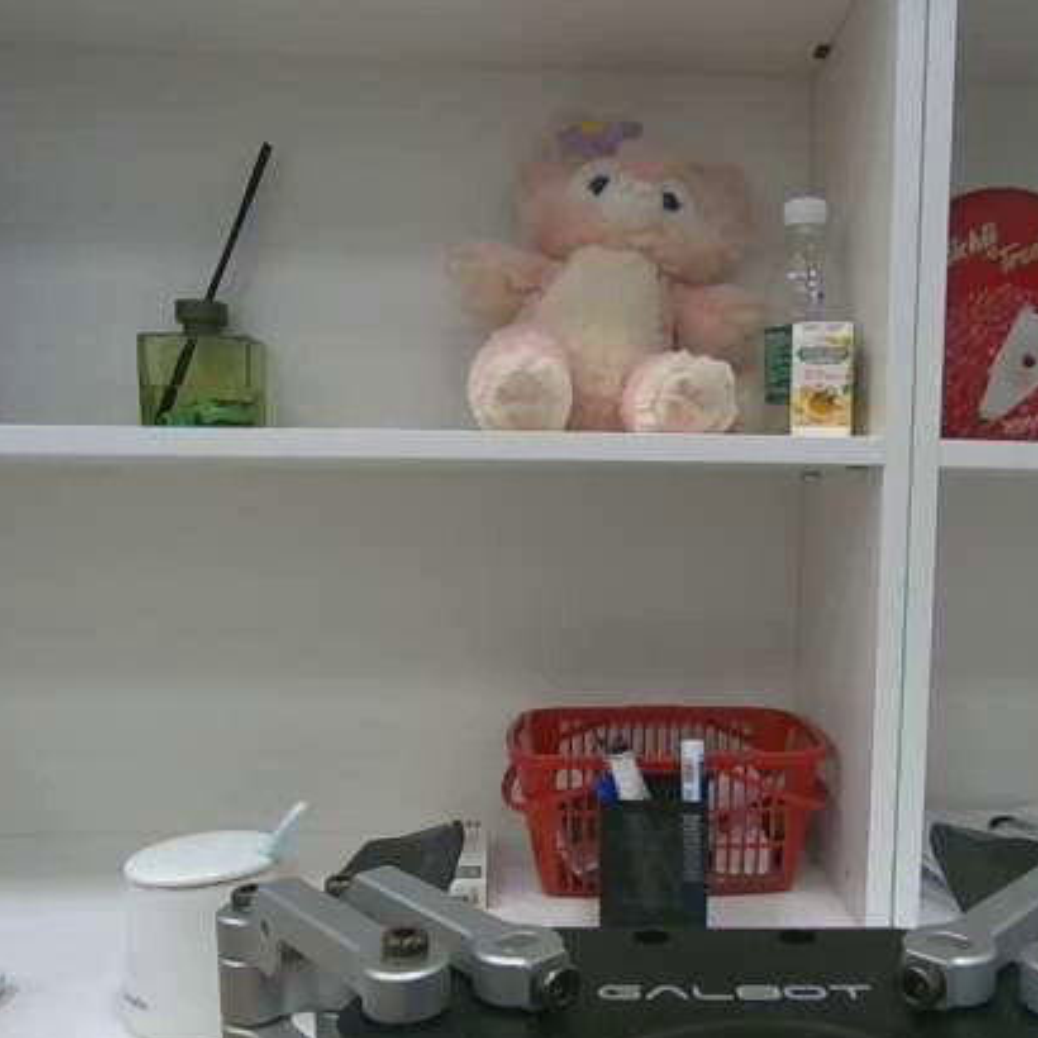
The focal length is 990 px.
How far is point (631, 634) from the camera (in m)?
0.90
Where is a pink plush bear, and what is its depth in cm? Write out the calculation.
Position in the image: (621, 317)
Opposite edges: (451, 274), (727, 278)
Apparent size = √((727 - 451)² + (278 - 274)²) = 276 px
Physical size ≈ 22.1 cm
Depth = focal length · physical size / apparent size = 990 · 22.1 / 276 = 79.3 cm
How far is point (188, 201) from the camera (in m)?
0.82
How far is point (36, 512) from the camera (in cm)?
84.6
